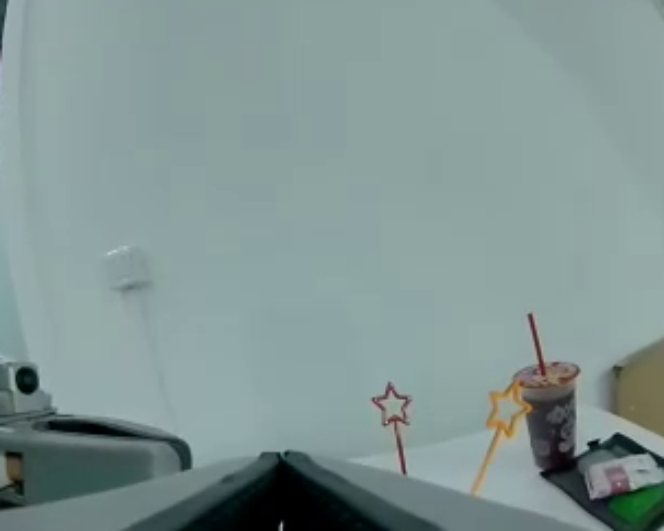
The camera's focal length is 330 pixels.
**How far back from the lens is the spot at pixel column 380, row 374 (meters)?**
About 0.691 m from the camera.

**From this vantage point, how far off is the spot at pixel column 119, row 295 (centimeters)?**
68.5 cm, roughly.

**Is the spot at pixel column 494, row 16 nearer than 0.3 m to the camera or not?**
No.

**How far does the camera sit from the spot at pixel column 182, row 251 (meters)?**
0.694 m.

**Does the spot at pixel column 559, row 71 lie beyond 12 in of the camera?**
Yes.

